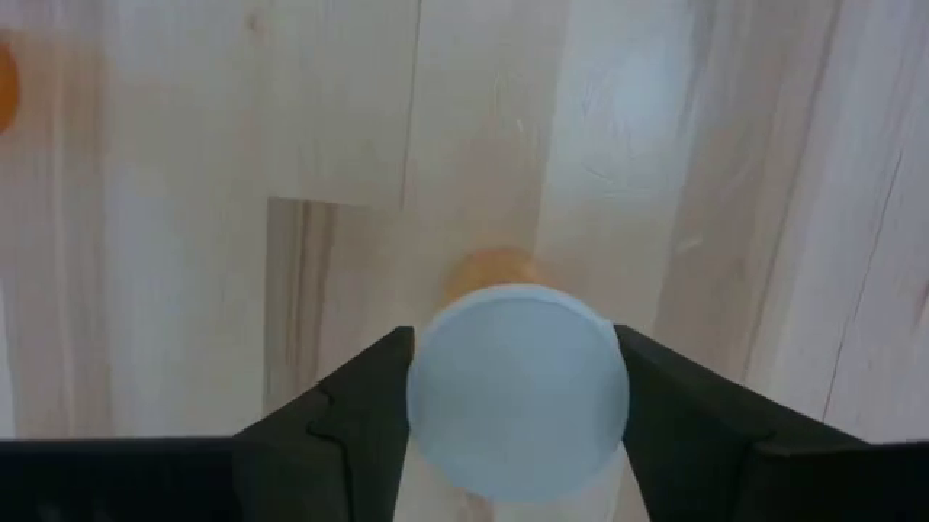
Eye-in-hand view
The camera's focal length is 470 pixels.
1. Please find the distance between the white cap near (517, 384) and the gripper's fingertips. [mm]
14 millimeters
